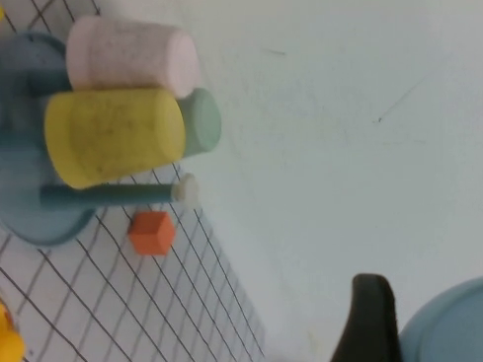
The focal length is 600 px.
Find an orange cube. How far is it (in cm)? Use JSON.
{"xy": [151, 233], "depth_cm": 72.0}
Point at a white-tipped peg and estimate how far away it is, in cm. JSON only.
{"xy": [129, 190], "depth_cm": 56.1}
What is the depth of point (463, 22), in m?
0.67
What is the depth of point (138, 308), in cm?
73.7
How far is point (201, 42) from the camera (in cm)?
73.3
